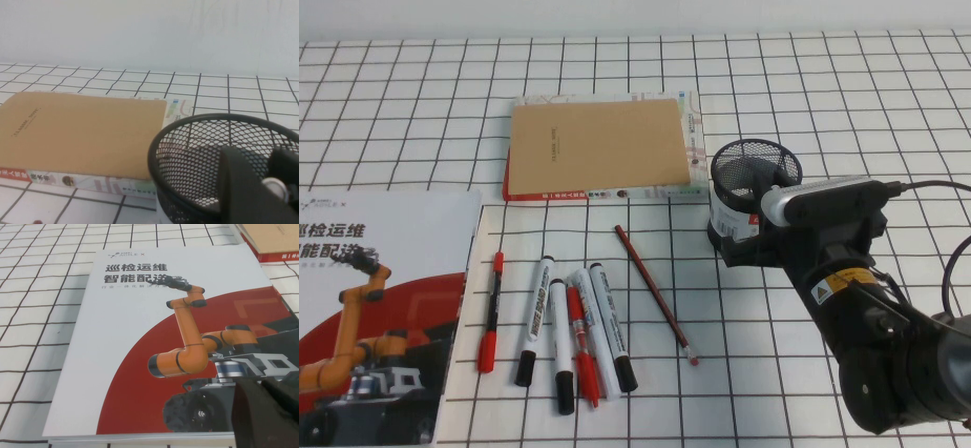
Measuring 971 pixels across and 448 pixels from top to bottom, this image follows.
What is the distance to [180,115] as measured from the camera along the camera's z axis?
0.35 meters

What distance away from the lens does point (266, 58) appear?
0.49 meters

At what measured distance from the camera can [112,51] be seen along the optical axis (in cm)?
55.1

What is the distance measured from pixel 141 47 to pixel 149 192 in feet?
1.12

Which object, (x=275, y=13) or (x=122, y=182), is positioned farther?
(x=275, y=13)

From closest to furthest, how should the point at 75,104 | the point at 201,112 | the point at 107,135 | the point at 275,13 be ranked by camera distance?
the point at 107,135, the point at 75,104, the point at 201,112, the point at 275,13

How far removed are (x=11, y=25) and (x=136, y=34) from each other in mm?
262

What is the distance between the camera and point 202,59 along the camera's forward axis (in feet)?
1.69

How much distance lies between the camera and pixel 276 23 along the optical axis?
1.503 ft

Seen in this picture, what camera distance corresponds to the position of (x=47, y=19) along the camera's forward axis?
0.55 m

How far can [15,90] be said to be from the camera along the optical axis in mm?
488

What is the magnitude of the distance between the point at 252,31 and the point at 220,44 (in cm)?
5.4

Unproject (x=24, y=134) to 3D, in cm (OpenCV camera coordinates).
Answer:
(-13.4, 2.2, 31.6)

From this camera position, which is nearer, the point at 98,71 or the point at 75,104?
the point at 75,104

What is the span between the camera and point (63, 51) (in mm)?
577

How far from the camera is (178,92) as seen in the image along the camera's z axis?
0.45 metres

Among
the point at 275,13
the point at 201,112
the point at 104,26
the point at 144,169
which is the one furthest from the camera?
the point at 104,26

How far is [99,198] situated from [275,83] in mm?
355

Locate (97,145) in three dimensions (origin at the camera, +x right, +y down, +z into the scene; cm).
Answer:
(-5.0, 3.2, 29.5)

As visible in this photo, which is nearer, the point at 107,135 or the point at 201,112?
the point at 107,135

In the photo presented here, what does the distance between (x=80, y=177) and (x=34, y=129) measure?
0.10 m

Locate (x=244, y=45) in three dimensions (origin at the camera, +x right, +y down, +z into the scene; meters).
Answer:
(0.169, -0.120, 0.487)

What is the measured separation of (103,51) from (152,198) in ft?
1.22
